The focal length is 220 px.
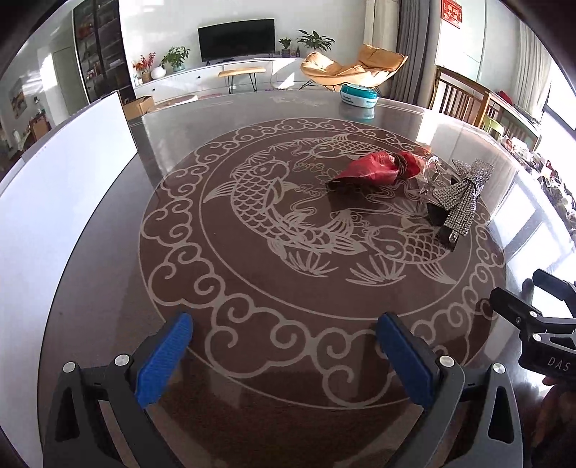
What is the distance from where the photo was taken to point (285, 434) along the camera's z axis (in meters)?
0.081

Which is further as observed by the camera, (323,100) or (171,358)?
(323,100)

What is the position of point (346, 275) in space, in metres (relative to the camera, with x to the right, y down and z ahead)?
(0.040, 0.016, 0.133)

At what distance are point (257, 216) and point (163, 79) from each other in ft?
9.743

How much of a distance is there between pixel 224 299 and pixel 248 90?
8.920 ft

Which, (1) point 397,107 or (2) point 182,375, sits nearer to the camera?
(2) point 182,375

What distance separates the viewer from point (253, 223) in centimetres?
15.9

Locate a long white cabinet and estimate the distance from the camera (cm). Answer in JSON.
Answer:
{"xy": [202, 74], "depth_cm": 185.3}

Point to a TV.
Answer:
(236, 39)

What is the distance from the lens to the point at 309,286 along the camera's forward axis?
129 mm

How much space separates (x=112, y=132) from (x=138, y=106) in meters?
2.561

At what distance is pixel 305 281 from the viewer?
0.131 m

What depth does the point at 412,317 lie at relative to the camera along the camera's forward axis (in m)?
0.114

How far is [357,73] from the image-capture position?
3.780ft

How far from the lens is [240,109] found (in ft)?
1.038

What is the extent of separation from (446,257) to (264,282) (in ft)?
0.458

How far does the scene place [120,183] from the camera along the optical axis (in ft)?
0.673

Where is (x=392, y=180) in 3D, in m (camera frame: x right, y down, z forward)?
(0.096, -0.061, 0.170)

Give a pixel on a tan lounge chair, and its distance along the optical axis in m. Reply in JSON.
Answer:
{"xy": [355, 68], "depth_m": 1.133}
